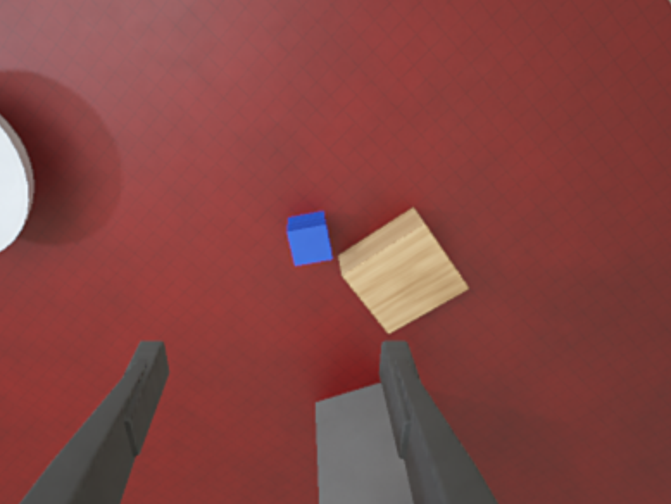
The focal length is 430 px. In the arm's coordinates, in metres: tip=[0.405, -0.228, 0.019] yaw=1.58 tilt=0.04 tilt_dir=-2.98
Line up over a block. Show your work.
Block: pixel (309, 239)
Spot straight below the gripper: (283, 234)
Error right in the picture ~ 0.015 m
Error up in the picture ~ 0.007 m
Picture right, in the arm's axes = (cos(yaw), sin(yaw)) = (cos(1.58), sin(1.58)) = (-0.009, 1.000)
Picture up, in the arm's axes = (-sin(yaw), cos(yaw)) = (-1.000, -0.009)
Move = error right * picture right + error up * picture up = 0.015 * (-0.009, 1.000) + 0.007 * (-1.000, -0.009) = (-0.007, 0.015) m
Target = tip + move = (0.405, -0.228) + (-0.007, 0.015) = (0.398, -0.213) m
Distance to move = sqrt((-0.007)**2 + 0.015**2) = 0.017 m
Lined up before the move (within 0.02 m)? 0.017 < 0.02, so yes
